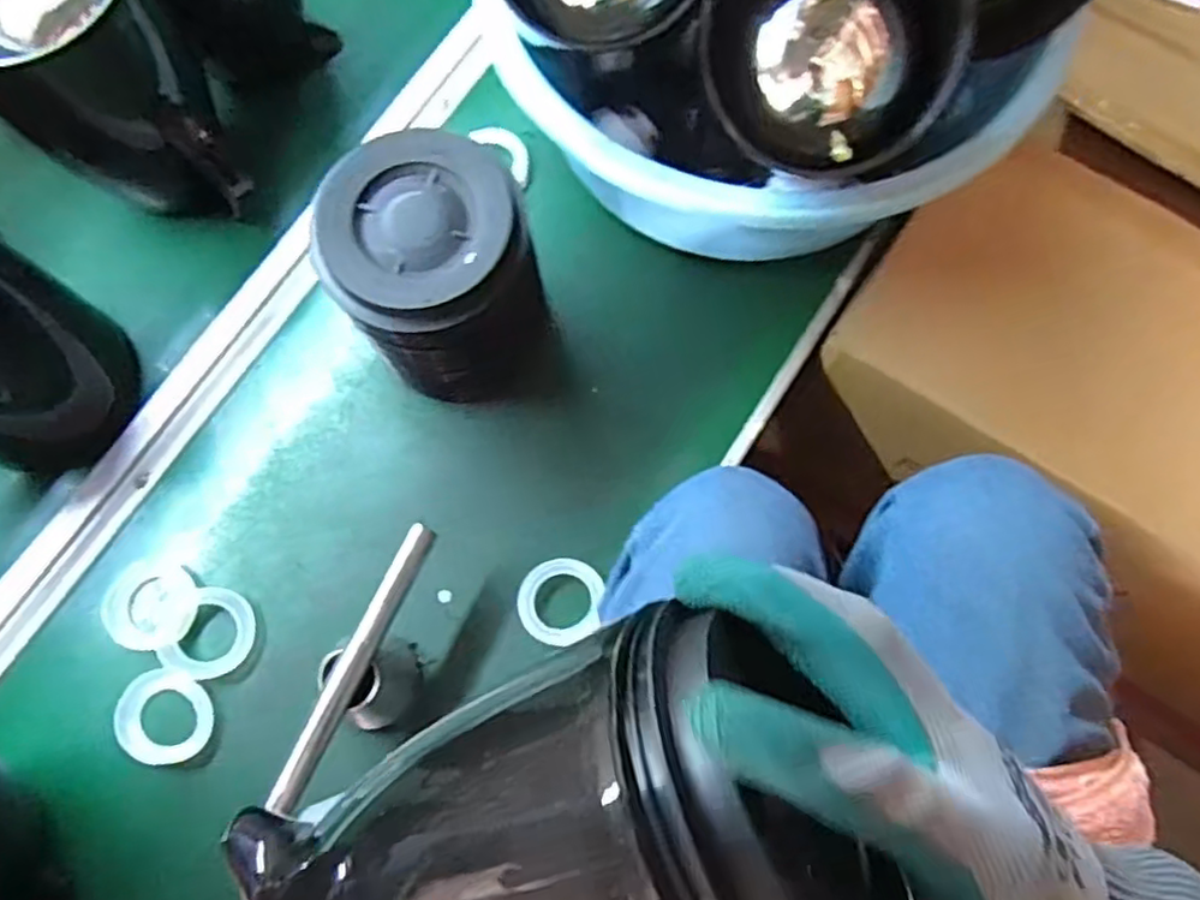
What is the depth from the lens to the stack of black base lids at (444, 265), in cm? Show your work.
Opposite edges: (436, 129), (437, 401)
Physical size parallel to the image plane ≈ 17.5 cm
Apparent size = √((437 - 436)² + (401 - 129)²) = 272 px
Focal length ≈ 790 px
Distance = focal length × physical size / apparent size = 790 × 17.5 / 272 = 50.8 cm
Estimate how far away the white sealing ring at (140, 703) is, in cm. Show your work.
Opposite edges: (112, 717), (216, 717)
Physical size parallel to the image plane ≈ 6.6 cm
Apparent size = 216 - 112 = 104 px
Distance = focal length × physical size / apparent size = 790 × 6.6 / 104 = 50.1 cm
